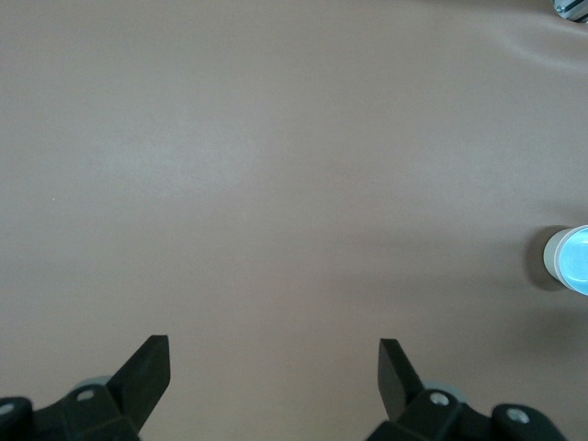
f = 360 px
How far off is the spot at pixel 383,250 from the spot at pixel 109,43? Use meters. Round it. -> 0.61
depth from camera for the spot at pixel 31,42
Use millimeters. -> 622
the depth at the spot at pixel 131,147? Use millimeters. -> 636
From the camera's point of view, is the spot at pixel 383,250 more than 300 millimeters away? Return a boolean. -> true
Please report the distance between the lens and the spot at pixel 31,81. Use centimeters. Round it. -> 63
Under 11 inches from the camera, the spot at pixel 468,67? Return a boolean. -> false
